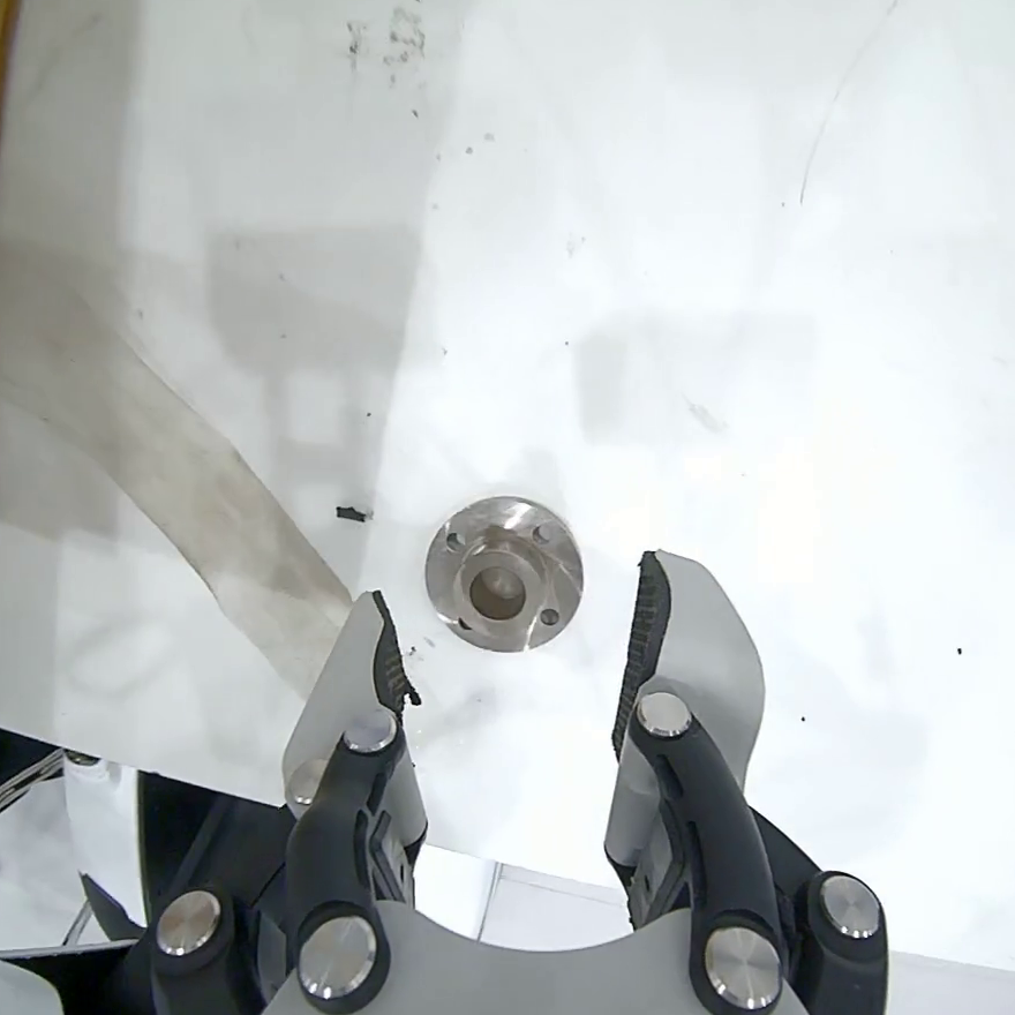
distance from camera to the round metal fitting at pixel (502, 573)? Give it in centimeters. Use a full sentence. From where the picture was taken, the round metal fitting at pixel (502, 573) is about 19.2 centimeters away.
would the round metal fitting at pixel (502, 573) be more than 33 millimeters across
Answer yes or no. Yes
